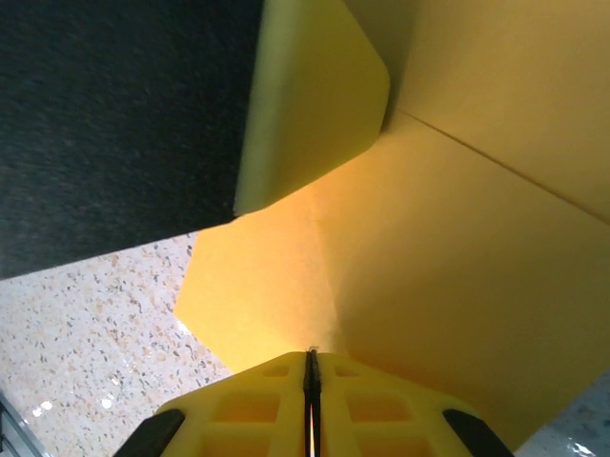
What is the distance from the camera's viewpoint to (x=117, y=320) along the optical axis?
15.3cm

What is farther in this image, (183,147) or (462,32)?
(462,32)

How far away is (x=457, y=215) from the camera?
0.249 ft

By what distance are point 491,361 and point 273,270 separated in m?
0.057

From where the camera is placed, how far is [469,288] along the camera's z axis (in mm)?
77

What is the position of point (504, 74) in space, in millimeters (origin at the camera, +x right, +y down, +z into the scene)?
(36, -29, 67)

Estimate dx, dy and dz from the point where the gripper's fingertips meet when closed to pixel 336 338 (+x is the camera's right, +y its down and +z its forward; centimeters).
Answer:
(0.7, -0.7, 0.4)

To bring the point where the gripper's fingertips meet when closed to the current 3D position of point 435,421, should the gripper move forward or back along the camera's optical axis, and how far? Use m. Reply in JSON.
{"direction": "back", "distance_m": 0.034}

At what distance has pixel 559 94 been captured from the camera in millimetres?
63

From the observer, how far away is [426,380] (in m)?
0.086

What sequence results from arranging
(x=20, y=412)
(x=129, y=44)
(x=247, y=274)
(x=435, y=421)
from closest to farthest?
(x=129, y=44) → (x=435, y=421) → (x=247, y=274) → (x=20, y=412)

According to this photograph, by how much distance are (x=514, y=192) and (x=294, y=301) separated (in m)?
0.060

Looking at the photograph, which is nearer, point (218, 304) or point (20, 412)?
point (218, 304)

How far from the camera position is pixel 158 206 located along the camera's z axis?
0.046 metres

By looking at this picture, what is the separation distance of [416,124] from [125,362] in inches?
5.86

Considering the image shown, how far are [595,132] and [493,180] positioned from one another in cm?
1.7

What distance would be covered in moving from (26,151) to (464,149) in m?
0.069

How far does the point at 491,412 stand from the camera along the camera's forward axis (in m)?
0.080

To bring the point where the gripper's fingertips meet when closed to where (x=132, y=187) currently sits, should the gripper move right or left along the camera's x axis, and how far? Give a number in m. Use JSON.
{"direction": "left", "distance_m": 0.022}

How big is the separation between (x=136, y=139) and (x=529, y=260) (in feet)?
0.229

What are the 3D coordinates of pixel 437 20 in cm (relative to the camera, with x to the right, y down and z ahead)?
(2.5, -4.1, 7.1)

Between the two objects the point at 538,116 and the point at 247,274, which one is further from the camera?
the point at 247,274

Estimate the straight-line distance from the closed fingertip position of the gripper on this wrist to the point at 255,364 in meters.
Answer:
0.029

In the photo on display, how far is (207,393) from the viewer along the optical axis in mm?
68

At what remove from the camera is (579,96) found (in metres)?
0.062

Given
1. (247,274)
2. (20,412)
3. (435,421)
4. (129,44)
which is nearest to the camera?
(129,44)

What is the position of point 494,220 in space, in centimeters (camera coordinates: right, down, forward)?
(3.7, -0.2, 7.2)
